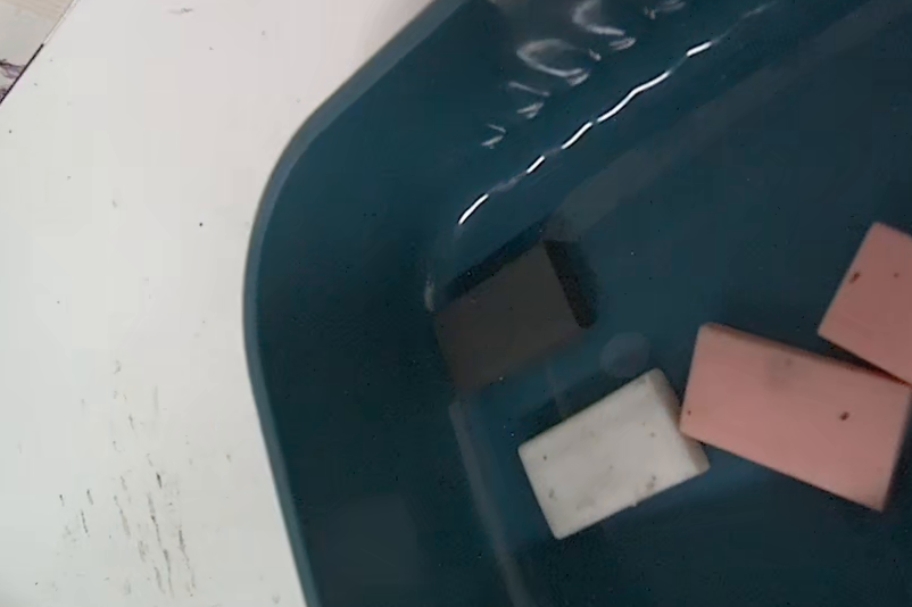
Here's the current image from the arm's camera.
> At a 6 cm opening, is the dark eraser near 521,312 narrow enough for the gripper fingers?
yes
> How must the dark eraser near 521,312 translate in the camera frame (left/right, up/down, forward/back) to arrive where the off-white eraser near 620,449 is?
2.3 cm right; 3.1 cm down; 1.9 cm back
